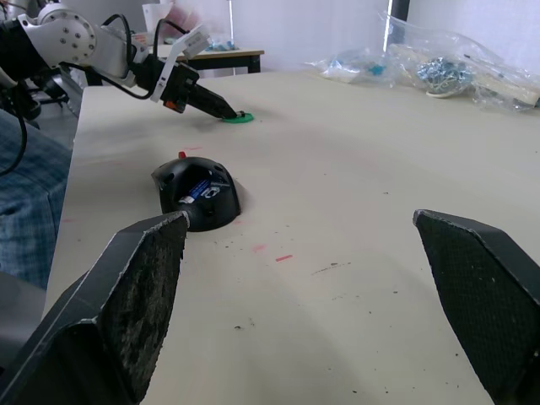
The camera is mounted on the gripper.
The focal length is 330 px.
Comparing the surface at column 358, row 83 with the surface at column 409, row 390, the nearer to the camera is the surface at column 409, row 390.
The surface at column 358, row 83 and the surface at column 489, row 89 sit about 27cm from each other.
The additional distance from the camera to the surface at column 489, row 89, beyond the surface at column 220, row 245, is 33cm.
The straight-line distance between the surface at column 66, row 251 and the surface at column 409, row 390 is 22cm.
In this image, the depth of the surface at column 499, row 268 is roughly 7cm.
